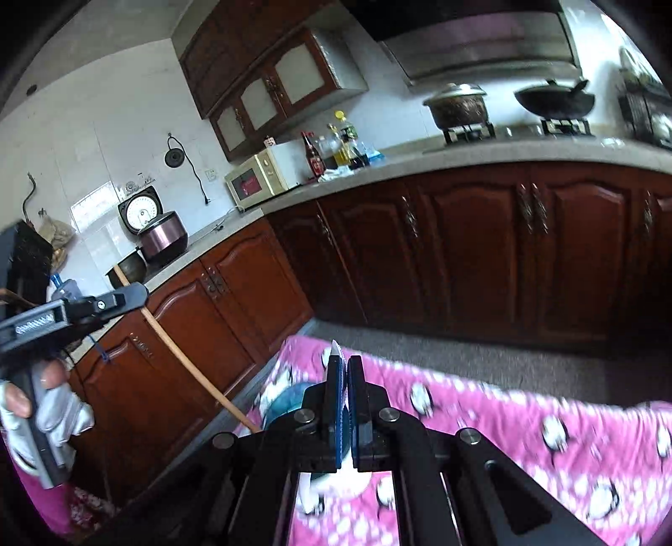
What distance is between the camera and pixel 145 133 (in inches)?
42.15

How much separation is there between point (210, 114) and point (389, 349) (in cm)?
193.4

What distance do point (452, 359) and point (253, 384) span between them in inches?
39.90

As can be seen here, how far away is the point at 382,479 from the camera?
282mm

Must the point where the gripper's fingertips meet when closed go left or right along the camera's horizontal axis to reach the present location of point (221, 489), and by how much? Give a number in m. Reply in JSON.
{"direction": "left", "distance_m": 0.031}

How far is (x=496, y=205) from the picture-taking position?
628 millimetres

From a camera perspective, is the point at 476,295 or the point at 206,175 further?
the point at 206,175

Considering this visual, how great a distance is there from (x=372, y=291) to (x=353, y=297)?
0.136m

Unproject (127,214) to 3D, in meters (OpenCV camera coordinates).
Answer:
(-1.159, -0.460, 1.010)

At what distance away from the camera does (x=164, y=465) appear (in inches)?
35.32

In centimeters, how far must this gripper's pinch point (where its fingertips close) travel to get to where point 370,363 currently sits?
29.1

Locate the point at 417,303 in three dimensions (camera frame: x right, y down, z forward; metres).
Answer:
(0.332, 0.020, 1.058)

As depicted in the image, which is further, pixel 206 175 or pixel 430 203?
pixel 206 175

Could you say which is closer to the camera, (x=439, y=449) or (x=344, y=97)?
(x=439, y=449)

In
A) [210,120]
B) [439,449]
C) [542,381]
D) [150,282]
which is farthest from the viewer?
[210,120]

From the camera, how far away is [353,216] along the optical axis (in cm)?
97.0

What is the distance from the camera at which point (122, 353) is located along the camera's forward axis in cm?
78.1

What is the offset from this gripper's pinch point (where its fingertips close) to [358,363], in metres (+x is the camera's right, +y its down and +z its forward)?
(0.008, -0.006, -0.013)

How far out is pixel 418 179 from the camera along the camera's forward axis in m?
0.727

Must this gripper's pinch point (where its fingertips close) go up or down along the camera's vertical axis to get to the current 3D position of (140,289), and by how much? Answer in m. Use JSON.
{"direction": "up", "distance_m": 0.043}

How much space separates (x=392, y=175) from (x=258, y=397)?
0.743m

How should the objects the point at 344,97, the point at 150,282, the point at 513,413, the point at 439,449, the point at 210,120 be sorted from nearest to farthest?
the point at 439,449 → the point at 513,413 → the point at 150,282 → the point at 344,97 → the point at 210,120

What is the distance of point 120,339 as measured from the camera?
2.538 ft

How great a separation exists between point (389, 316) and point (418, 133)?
37.30 inches

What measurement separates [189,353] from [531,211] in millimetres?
1405

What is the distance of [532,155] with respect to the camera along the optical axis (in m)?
0.454

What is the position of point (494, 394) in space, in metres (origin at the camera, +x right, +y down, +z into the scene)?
(0.195, 0.120, 0.266)
